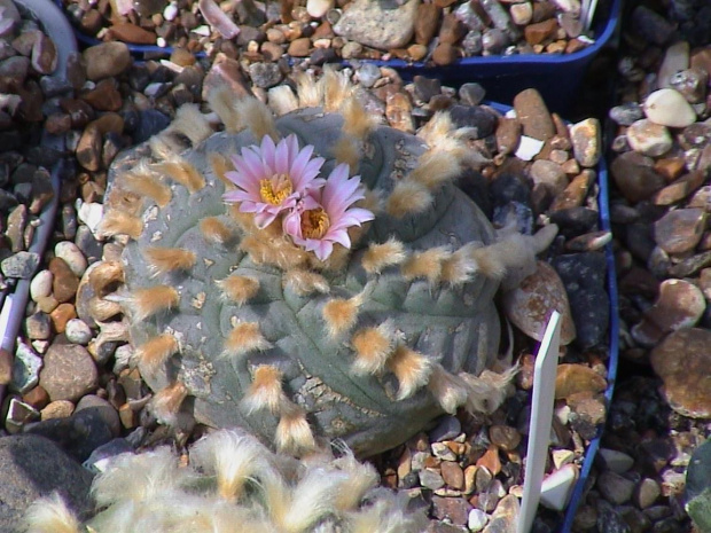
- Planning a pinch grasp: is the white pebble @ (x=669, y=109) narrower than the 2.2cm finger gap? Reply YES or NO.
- YES
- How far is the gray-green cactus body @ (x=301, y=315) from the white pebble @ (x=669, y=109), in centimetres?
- approximately 13.7cm
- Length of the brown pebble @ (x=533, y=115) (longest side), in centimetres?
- approximately 1.4cm
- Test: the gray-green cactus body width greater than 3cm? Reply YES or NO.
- YES
